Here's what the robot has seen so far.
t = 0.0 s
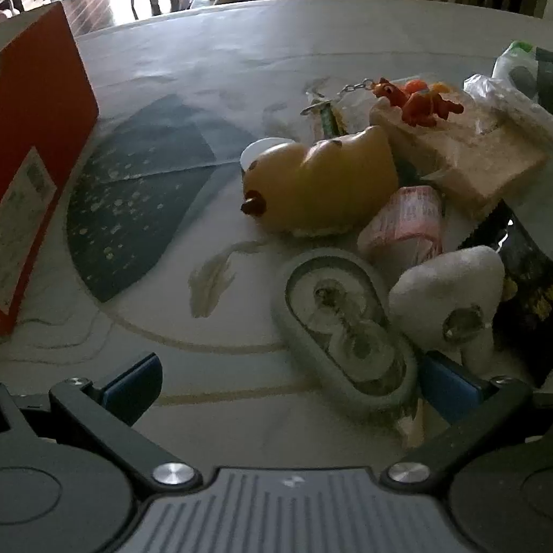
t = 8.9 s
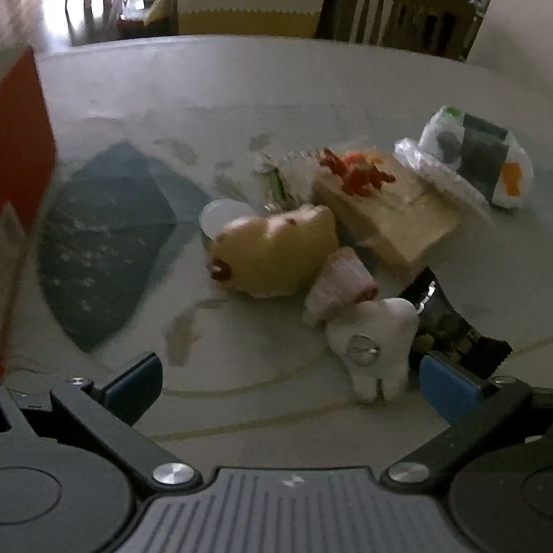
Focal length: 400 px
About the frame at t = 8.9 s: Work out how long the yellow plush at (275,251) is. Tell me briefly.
About 2.8 inches, I think.

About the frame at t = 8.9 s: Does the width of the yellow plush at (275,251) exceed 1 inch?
Yes

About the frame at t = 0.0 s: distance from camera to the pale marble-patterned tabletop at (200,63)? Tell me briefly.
13.2 inches.

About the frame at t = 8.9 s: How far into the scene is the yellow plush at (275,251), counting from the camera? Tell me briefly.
I'd estimate 8.6 inches.

